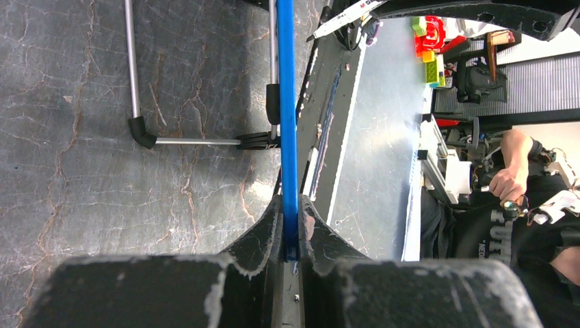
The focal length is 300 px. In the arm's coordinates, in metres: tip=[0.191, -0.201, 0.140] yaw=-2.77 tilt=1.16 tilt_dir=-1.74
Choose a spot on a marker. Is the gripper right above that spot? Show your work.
Marker: at (335, 22)
Spot straight below the gripper: (161, 191)
Error right in the picture ≈ 0.074 m
Error up in the picture ≈ 0.127 m
Picture right, in the arm's axes = (cos(yaw), sin(yaw)) = (cos(-2.77), sin(-2.77)) = (-0.932, -0.363)
Picture up, in the arm's axes = (-sin(yaw), cos(yaw)) = (0.363, -0.932)
Move = error right × picture right + error up × picture up = 0.074 × (-0.932, -0.363) + 0.127 × (0.363, -0.932) = (-0.023, -0.145) m
Goal = tip + move = (0.191, -0.201) + (-0.023, -0.145) = (0.168, -0.346) m
Length of the move = √((-0.023)² + (-0.145)²) = 0.147 m
Lined up (within 0.02 m)? 0.147 ≥ 0.02, so no
